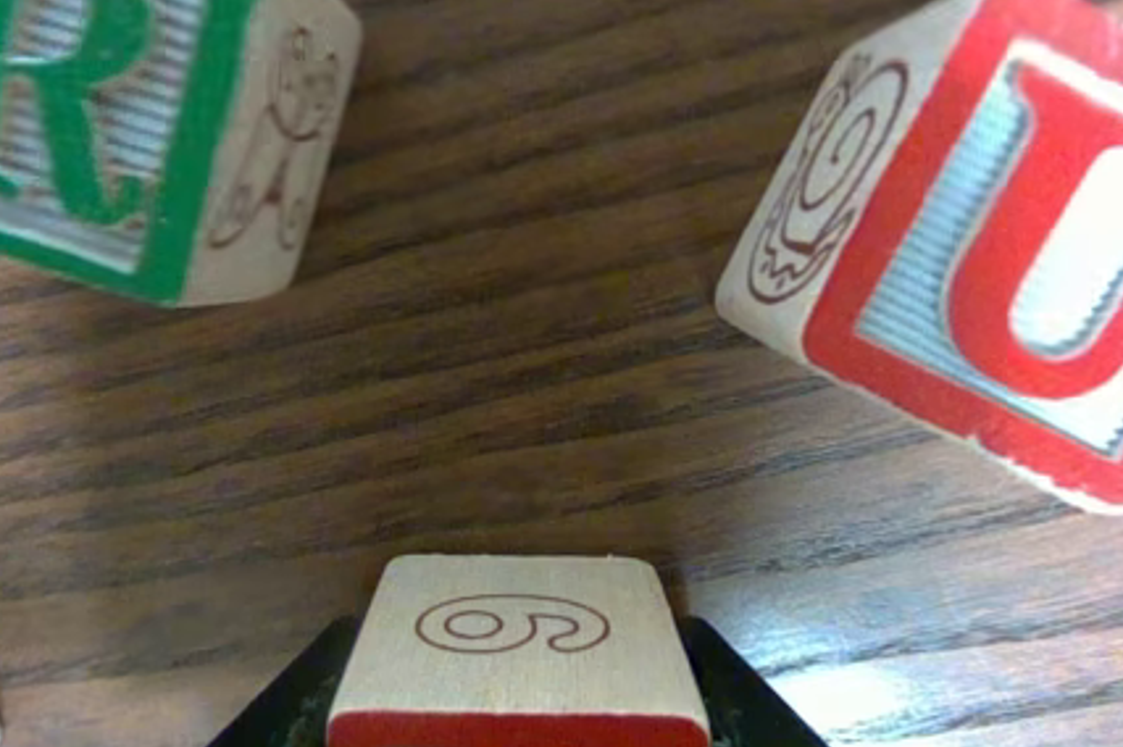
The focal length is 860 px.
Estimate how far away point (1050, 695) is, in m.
0.10
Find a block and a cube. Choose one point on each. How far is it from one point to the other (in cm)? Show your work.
Block: at (1042, 224), depth ≈ 5.9 cm
Cube: at (516, 724), depth ≈ 6.7 cm
Gap in the image plane ≈ 5.3 cm
Depth gap = 6.7 − 5.9 = 0.8 cm
Distance = √(gap in the image plane² + depth gap²) = √(5.3² + 0.8²) = 5.4 cm
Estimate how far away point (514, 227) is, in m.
0.09
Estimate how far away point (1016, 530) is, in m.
0.09
